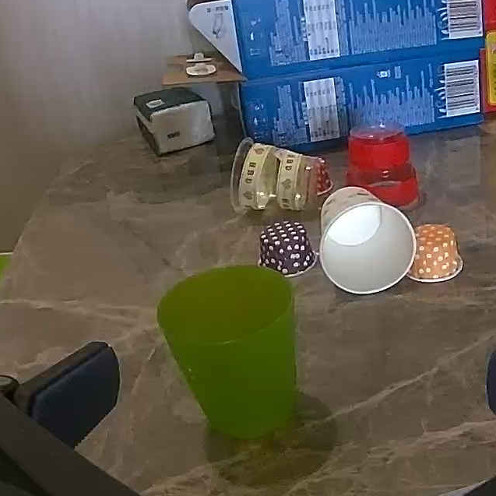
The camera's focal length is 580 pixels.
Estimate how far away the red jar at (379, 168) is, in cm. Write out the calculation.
Actual size ≈ 6.3 cm
Edges: (347, 174), (412, 163)
Apparent size = √((412 − 347)² + (174 − 163)²) = 66 px
Distance from the camera = focal length × actual size ÷ apparent size = 580 × 6.3 ÷ 66 = 55.4 cm
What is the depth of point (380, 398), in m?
0.334
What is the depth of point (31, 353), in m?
0.412
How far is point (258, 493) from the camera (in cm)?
28.0
